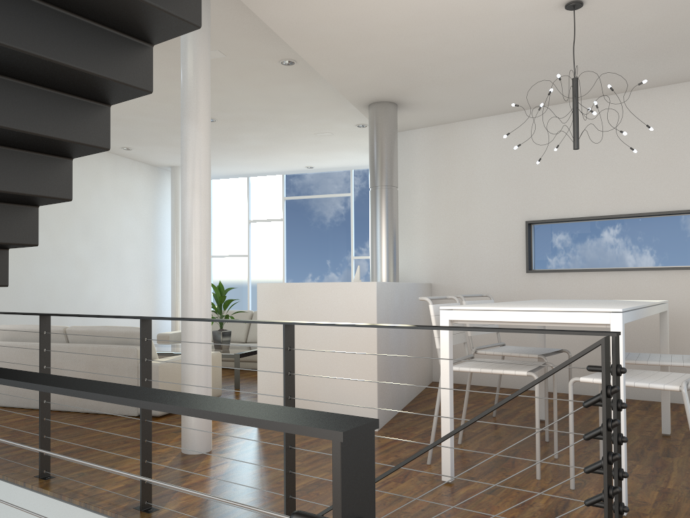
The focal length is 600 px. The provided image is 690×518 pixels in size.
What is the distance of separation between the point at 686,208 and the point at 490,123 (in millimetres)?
1595

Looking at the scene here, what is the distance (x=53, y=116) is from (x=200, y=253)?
3.47 feet

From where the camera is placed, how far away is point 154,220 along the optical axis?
775 centimetres

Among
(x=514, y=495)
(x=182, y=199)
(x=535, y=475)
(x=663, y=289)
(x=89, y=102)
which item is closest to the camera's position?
(x=89, y=102)

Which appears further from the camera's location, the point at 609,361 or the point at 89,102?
the point at 89,102

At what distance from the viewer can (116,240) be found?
23.2 ft

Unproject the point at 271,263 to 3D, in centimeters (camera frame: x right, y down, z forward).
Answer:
(-105, -16, 847)

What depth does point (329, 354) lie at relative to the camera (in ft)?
11.4

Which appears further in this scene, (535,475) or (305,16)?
(305,16)

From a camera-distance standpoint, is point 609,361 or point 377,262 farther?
point 377,262

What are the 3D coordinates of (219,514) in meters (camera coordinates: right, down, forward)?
(-0.45, 0.86, 2.14)

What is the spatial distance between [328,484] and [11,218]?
5.49 ft

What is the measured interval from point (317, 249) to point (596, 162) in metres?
4.48

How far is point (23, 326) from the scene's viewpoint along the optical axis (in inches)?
166

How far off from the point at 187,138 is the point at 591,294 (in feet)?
10.1

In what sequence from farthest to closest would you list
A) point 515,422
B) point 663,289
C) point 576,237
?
1. point 576,237
2. point 663,289
3. point 515,422

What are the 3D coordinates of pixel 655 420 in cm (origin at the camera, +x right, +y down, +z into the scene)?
(186, 87, 358)

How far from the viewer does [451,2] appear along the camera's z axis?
115 inches

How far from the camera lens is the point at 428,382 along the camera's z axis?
4.92 m

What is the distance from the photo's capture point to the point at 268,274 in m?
8.48

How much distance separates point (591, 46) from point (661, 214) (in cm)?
137

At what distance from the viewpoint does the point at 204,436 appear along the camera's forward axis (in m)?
2.95

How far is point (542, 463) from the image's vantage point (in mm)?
2731
